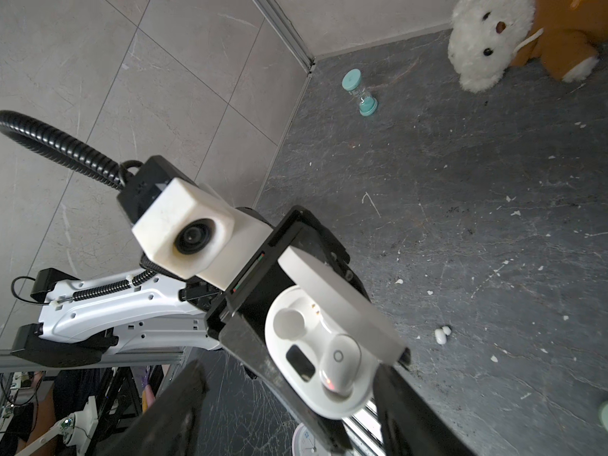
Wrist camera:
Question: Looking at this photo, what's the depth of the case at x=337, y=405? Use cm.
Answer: 11 cm

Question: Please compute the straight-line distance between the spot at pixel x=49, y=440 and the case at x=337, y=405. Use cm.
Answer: 150 cm

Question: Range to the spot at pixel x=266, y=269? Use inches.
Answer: 6 in

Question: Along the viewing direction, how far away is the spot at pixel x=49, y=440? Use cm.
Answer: 95 cm

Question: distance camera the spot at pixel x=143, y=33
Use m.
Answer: 0.56 m

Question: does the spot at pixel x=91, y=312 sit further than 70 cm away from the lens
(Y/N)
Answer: N

